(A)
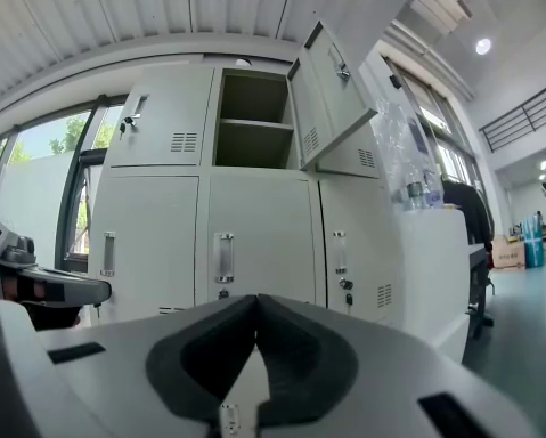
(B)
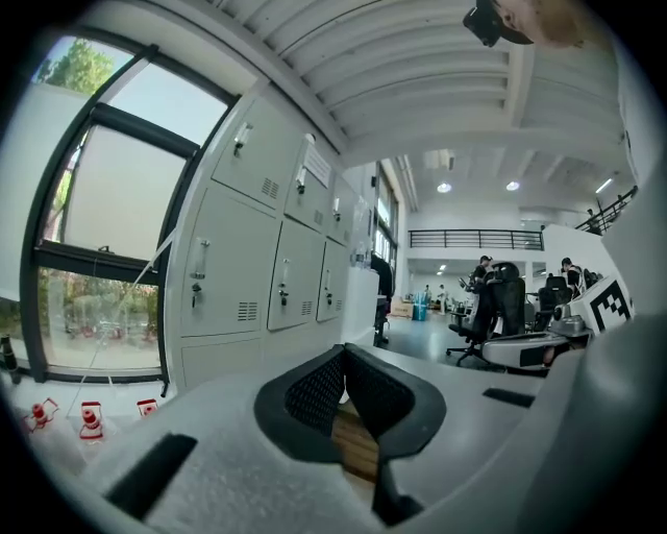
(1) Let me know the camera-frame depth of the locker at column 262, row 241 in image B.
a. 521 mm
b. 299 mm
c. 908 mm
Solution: a
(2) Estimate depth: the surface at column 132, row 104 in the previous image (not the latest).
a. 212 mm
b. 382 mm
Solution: b
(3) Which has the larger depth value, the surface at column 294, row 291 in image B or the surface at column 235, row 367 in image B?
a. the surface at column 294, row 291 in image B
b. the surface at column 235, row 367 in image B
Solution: a
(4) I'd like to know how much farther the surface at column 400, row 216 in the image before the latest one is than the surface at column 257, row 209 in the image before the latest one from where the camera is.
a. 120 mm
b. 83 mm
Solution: a
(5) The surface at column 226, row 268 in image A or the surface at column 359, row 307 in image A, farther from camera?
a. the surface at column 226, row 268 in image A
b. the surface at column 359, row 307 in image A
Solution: b
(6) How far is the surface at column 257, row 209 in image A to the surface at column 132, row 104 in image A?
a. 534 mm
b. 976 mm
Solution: a
